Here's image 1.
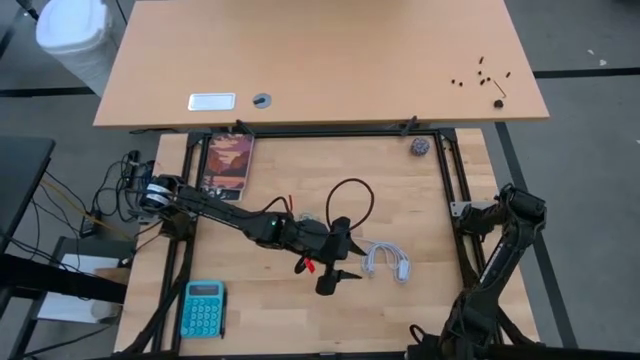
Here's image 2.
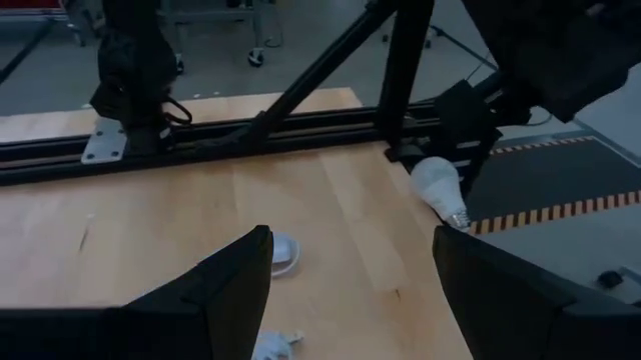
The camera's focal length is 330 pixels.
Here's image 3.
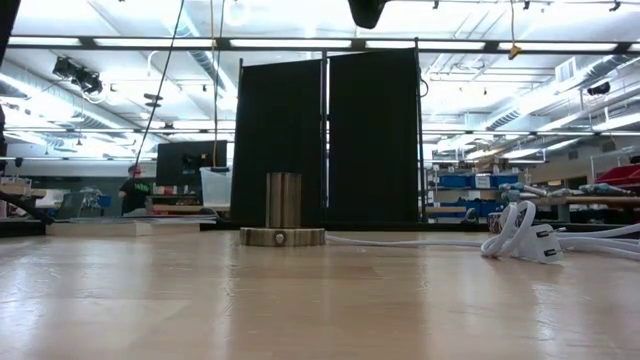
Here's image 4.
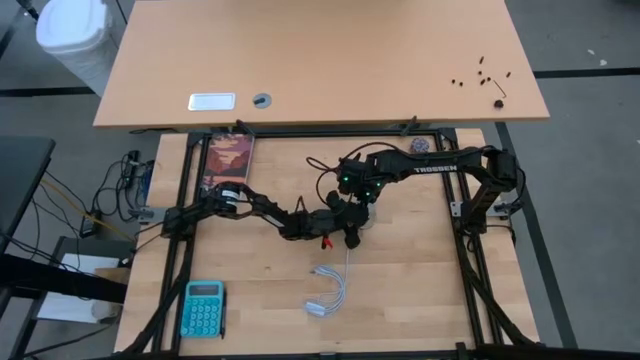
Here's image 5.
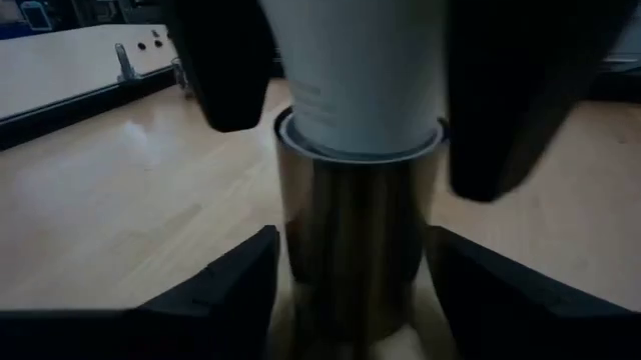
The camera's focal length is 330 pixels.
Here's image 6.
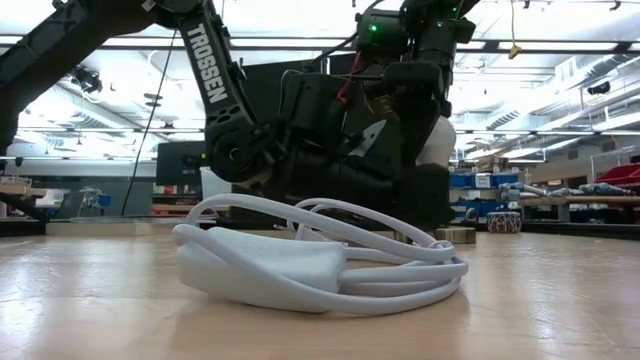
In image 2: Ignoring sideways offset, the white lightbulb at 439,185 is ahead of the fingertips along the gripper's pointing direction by 0.286 m.
